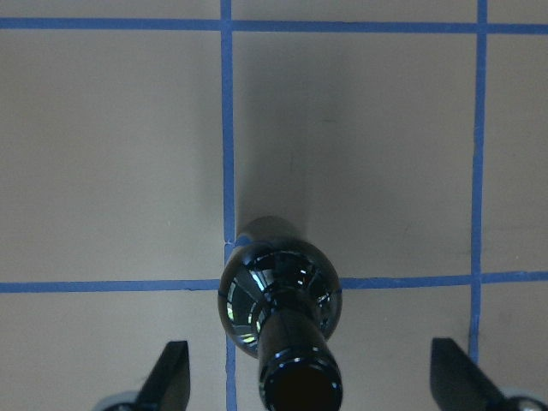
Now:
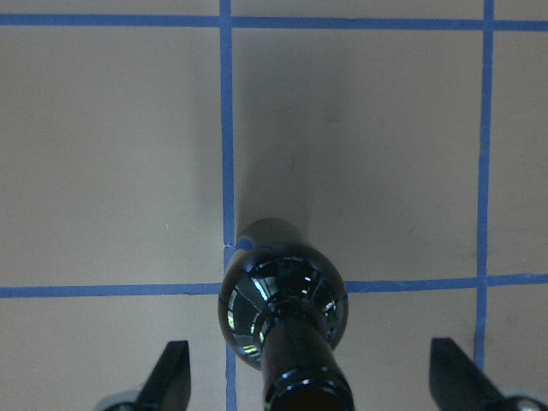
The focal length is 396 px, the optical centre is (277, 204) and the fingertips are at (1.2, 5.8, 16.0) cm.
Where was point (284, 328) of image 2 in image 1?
[279, 315]
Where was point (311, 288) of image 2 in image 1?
[306, 280]
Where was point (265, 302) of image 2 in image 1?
[262, 292]
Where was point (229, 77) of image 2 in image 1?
[229, 78]
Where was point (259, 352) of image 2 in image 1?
[256, 341]
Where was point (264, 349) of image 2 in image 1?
[260, 337]
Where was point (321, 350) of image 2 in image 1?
[313, 334]
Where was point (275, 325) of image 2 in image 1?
[271, 315]
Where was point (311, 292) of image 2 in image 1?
[306, 284]
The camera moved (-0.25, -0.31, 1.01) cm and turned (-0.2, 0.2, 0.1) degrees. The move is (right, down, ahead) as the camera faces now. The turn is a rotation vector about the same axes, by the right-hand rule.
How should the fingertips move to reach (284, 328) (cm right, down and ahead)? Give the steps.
In image 1: (279, 315)
Lens distortion: small
With the camera's turn undone = (279, 315) rotated by (0.2, -0.2, -0.1) degrees = (278, 314)
Parallax in y = 314 - 328 = -14 px
Pixels from centre = 314 - 204 = 110 px
Depth = (focal length · move down - pixels from centre · move ahead) / parallax = (396 · (-0.31) - 110 · 1.01) / (-14) = (-122.76 - 111.1) / (-14) = -233.86 / (-14) = 16.7 cm
Right of the camera = (x - centre x) · depth / focal length = (284 - 277) · 16.7 / 396 = 0.3 cm
Down from the camera = (y - centre y) · depth / focal length = (328 - 204) · 16.7 / 396 = 5.2 cm
Offset = (right, down, depth) - fingertips = (0.3, 5.2, 16.7) - (1.2, 5.8, 16.0) = (-0.9, -0.6, 0.7) cm
Is that point where the fingertips would close? maybe
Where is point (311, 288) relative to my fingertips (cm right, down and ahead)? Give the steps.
In image 1: (306, 280)
Lens distortion: small
With the camera's turn undone = (306, 280) rotated by (0.2, -0.2, -0.1) degrees = (305, 278)
Parallax in y = 278 - 288 = -10 px
Pixels from centre = 278 - 204 = 74 px
Depth = (focal length · move down - pixels from centre · move ahead) / parallax = (396 · (-0.31) - 74 · 1.01) / (-10) = (-122.76 - 74.74) / (-10) = -197.5 / (-10) = 19.8 cm
Right of the camera = (x - centre x) · depth / focal length = (311 - 277) · 19.8 / 396 = 1.7 cm
Down from the camera = (y - centre y) · depth / focal length = (288 - 204) · 19.8 / 396 = 4.2 cm
Offset = (right, down, depth) - fingertips = (1.7, 4.2, 19.8) - (1.2, 5.8, 16.0) = (0.5, -1.6, 3.8) cm
Is that point where the fingertips would close? no
